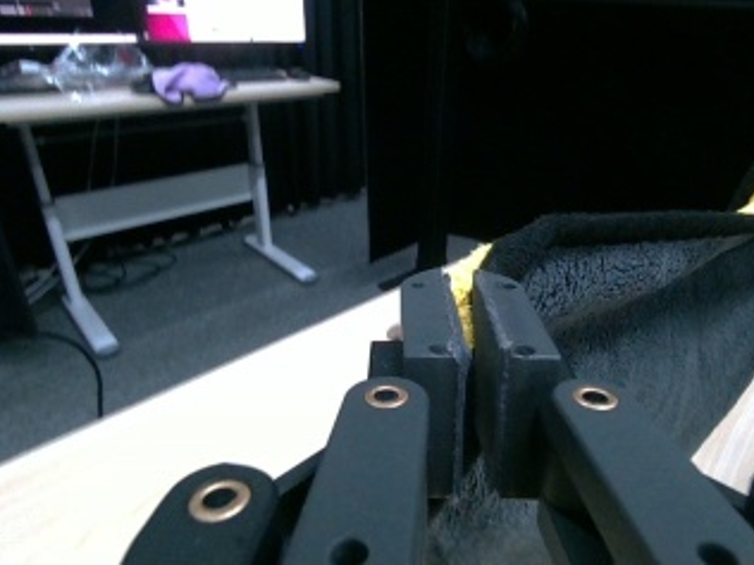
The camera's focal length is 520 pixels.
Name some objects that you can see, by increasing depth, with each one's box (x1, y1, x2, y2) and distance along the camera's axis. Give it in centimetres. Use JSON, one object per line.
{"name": "clear plastic bag", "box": [50, 43, 153, 93], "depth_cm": 146.6}
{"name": "purple cloth", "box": [150, 62, 229, 105], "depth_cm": 150.3}

